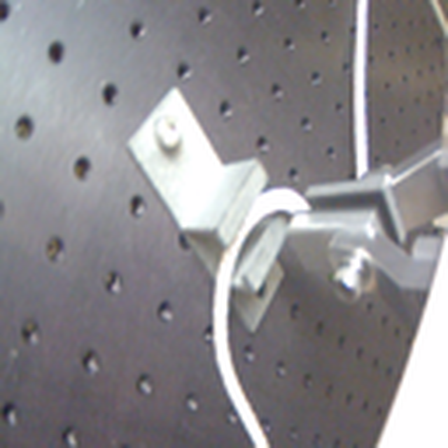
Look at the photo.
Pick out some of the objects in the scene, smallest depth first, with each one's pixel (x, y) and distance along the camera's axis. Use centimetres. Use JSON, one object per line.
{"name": "silver bolt", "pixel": [166, 134], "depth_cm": 14.2}
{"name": "white metal bracket", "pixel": [208, 201], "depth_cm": 15.0}

